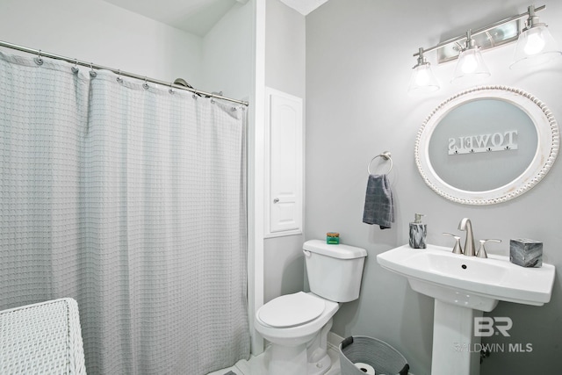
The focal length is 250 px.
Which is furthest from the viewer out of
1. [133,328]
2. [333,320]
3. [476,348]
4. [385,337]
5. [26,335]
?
[333,320]

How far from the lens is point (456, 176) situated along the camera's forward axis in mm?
1278

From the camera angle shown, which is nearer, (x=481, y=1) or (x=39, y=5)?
(x=481, y=1)

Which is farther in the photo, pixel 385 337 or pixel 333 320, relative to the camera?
pixel 333 320

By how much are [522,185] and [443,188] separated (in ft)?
0.99

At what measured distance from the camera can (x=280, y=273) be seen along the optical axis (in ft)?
6.14

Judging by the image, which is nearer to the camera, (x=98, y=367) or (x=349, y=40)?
(x=98, y=367)

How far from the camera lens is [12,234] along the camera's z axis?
1052 mm

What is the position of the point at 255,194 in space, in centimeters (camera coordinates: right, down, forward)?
(-18, 5, 171)

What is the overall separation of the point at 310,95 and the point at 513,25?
121 cm

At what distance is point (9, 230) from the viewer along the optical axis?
3.43ft

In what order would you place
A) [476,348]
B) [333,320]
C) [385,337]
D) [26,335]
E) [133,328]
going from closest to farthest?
1. [26,335]
2. [476,348]
3. [133,328]
4. [385,337]
5. [333,320]

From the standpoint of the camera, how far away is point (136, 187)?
1323mm

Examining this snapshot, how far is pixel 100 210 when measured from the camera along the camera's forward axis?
1.21 metres

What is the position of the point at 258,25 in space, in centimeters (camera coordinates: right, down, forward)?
(-15, -111, 169)

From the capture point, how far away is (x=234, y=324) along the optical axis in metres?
1.66

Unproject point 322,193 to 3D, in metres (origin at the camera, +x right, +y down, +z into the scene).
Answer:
(0.32, 0.05, 1.90)

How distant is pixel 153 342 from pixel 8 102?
131 cm

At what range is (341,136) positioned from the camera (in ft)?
5.85

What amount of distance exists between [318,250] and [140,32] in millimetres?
2234

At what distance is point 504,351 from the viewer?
44.4 inches

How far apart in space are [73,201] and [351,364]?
62.2 inches

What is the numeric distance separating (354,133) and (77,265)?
1.75m
